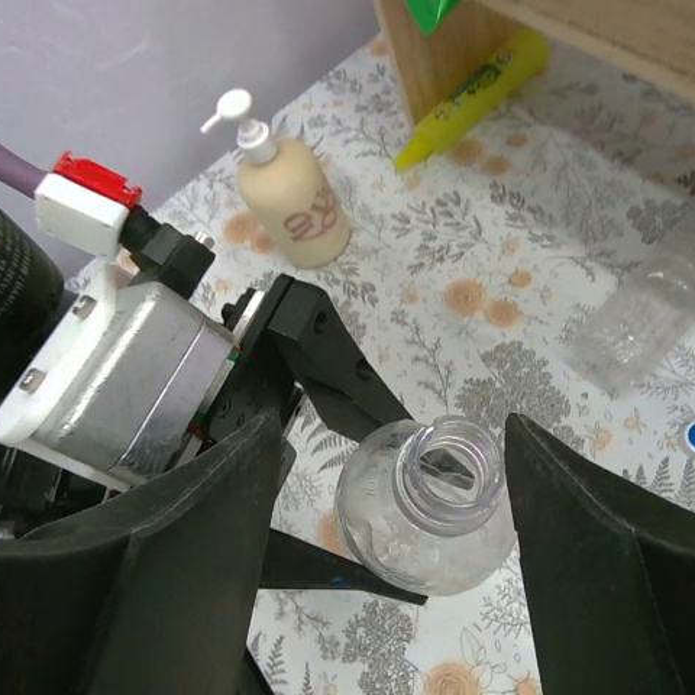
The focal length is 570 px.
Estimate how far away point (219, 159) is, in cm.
71.0
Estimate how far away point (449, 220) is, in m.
0.581
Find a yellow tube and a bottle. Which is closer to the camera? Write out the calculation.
Yellow tube: pixel (523, 54), depth ≈ 60.9 cm
Bottle: pixel (285, 188), depth ≈ 50.0 cm
Comparison: 50.0 < 60.9
Closer: bottle
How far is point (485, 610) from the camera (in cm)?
42.2
